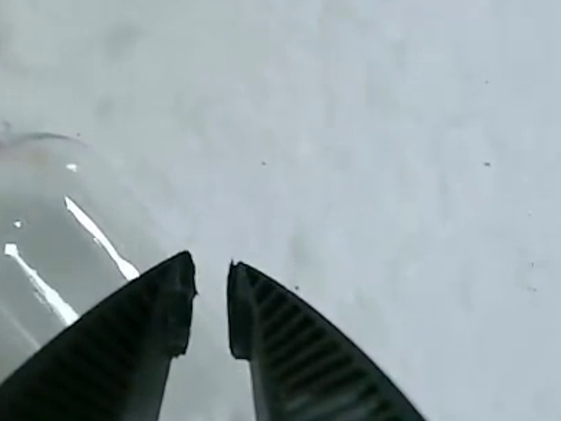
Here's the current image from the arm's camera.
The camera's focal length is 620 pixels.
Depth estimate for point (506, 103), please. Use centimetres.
~23.0 centimeters

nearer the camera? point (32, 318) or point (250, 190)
point (32, 318)

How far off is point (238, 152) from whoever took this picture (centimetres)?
~18.3 centimeters

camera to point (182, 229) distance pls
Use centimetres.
~17.2 centimeters

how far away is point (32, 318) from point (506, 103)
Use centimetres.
~17.6 centimeters

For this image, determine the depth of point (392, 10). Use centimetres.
~21.6 centimeters

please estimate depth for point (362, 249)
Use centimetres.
~19.5 centimeters

